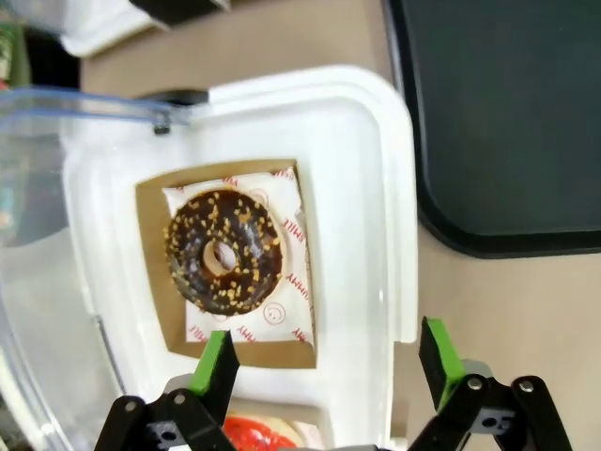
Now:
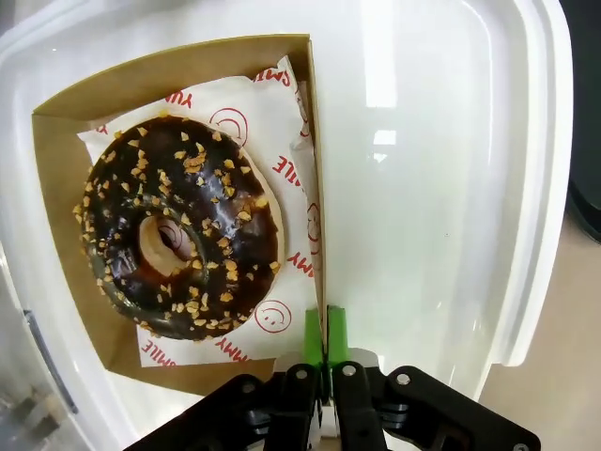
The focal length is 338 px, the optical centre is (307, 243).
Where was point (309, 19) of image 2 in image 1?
[264, 137]
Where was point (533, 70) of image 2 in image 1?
[386, 152]
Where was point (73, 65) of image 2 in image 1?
[133, 158]
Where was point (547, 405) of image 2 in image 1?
hidden
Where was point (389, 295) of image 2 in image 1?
[324, 296]
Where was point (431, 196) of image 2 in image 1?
[340, 234]
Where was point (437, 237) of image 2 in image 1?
[347, 258]
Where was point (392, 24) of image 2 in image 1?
[309, 135]
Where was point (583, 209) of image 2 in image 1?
[451, 232]
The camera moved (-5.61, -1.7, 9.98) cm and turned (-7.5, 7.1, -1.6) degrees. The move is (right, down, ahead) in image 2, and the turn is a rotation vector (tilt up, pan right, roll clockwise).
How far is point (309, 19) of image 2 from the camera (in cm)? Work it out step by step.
Match in image 1: (264, 137)
Lens distortion: too large to triangulate
Depth ≈ 11.3 cm
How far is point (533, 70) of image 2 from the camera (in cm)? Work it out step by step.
Match in image 1: (386, 152)
Lens distortion: too large to triangulate
Depth ≈ 9.2 cm
